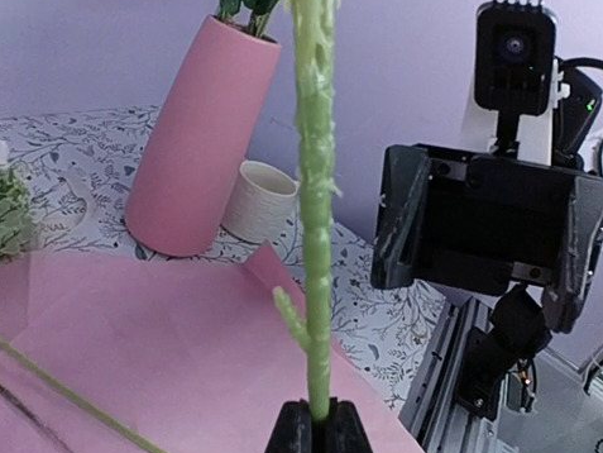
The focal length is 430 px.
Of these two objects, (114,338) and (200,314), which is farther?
(200,314)

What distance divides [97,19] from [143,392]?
587 mm

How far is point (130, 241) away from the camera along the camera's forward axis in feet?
1.631

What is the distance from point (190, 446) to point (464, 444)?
1.050 feet

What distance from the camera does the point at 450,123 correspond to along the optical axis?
711 millimetres

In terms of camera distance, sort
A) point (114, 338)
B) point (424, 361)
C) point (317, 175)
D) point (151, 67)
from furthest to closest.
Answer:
point (151, 67)
point (424, 361)
point (114, 338)
point (317, 175)

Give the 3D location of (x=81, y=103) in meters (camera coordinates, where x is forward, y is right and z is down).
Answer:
(0.687, -0.399, -0.216)

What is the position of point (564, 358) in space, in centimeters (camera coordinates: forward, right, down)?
(71.1, 51.1, 26.7)

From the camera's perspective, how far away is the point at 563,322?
0.120m

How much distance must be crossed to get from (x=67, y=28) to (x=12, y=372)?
52.9cm

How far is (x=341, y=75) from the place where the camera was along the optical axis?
0.783 m

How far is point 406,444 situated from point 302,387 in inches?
4.98

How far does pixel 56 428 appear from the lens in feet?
0.891

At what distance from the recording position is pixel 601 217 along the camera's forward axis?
14.2cm

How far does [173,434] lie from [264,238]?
0.337 meters

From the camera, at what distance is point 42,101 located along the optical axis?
2.004 ft

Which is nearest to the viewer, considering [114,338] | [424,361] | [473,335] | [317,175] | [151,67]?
[317,175]

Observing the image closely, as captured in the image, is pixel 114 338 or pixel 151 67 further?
pixel 151 67

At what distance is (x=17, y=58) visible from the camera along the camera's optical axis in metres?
0.520

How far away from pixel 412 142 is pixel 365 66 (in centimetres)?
16.7

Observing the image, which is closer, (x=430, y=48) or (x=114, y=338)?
(x=114, y=338)

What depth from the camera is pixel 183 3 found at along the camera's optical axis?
2.428ft

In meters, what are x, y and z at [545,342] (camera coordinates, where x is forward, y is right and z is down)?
(0.486, 0.315, 0.155)
